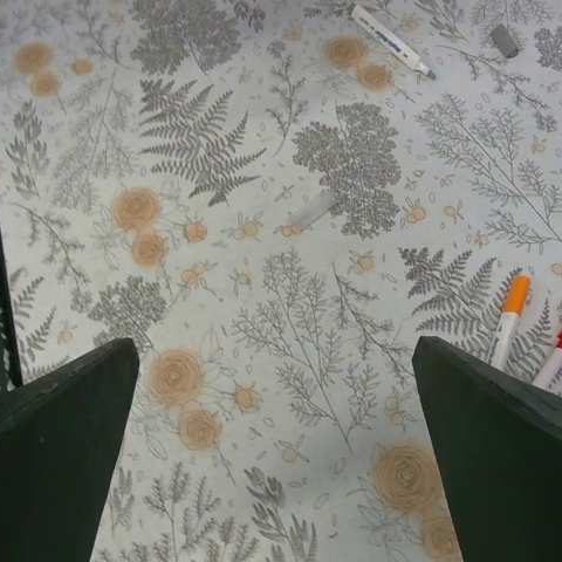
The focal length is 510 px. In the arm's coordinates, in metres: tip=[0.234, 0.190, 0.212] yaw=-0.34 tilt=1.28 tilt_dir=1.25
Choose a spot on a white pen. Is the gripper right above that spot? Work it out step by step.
White pen: pixel (367, 22)
Going straight down, the gripper lands at: (299, 435)
Offset right in the image ≈ 0.069 m
Offset up in the image ≈ 0.365 m
Image right, in the arm's axes = (cos(yaw), sin(yaw)) = (cos(-0.34), sin(-0.34)) = (0.943, -0.333)
Image up, in the arm's axes = (-sin(yaw), cos(yaw)) = (0.333, 0.943)
Move = offset right × image right + offset up × image up = 0.069 × (0.943, -0.333) + 0.365 × (0.333, 0.943) = (0.187, 0.321) m
Target = tip + move = (0.234, 0.190) + (0.187, 0.321) = (0.421, 0.511) m
Distance to move = √(0.187² + 0.321²) = 0.371 m
Lined up (within 0.02 m)? 0.371 ≥ 0.02, so no
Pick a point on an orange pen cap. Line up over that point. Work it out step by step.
Orange pen cap: pixel (515, 299)
Going straight down, the gripper lands at: (299, 435)
Offset right in the image ≈ 0.154 m
Offset up in the image ≈ 0.089 m
Image right, in the arm's axes = (cos(yaw), sin(yaw)) = (cos(-0.34), sin(-0.34)) = (0.943, -0.333)
Image up, in the arm's axes = (-sin(yaw), cos(yaw)) = (0.333, 0.943)
Move = offset right × image right + offset up × image up = 0.154 × (0.943, -0.333) + 0.089 × (0.333, 0.943) = (0.175, 0.033) m
Target = tip + move = (0.234, 0.190) + (0.175, 0.033) = (0.409, 0.223) m
Distance to move = √(0.175² + 0.033²) = 0.178 m
Lined up already (within 0.02 m)? 0.178 ≥ 0.02, so no
